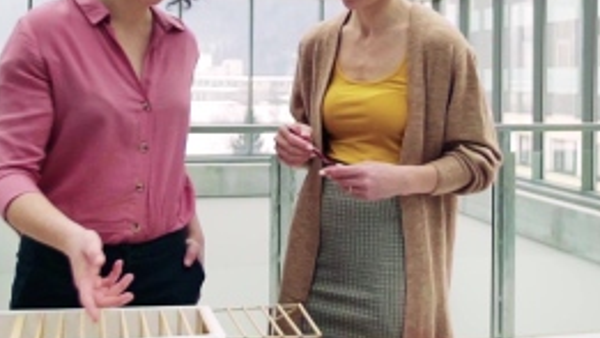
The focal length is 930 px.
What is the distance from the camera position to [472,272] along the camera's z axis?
4.04m

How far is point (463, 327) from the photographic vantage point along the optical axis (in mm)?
4071

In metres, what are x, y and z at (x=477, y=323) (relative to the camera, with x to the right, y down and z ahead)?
(0.77, 0.67, 4.13)

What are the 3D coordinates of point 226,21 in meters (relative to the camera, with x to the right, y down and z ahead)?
(-1.03, -2.07, 12.95)

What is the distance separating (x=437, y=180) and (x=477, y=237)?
237cm

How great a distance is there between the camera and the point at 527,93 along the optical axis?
10.4m

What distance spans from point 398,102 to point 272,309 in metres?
0.46

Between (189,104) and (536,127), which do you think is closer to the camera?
(189,104)

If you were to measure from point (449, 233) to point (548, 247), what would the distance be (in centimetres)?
268

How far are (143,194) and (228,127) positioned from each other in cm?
220

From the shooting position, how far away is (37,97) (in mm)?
1542

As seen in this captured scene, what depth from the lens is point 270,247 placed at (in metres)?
3.85

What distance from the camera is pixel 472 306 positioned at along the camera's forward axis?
4.06 m

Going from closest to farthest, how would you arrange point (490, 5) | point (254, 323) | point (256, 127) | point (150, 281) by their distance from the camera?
1. point (254, 323)
2. point (150, 281)
3. point (256, 127)
4. point (490, 5)

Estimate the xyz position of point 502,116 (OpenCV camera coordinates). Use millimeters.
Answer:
(2423, -636, 11100)

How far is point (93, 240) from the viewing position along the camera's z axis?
1338 millimetres

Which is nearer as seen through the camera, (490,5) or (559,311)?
(559,311)

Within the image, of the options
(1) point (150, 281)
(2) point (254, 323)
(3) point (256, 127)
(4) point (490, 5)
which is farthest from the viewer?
(4) point (490, 5)

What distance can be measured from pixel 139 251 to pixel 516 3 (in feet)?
31.2

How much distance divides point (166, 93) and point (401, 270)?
548 millimetres

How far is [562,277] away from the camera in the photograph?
439 centimetres

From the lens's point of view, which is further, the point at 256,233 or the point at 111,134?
the point at 256,233

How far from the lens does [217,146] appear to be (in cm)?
397
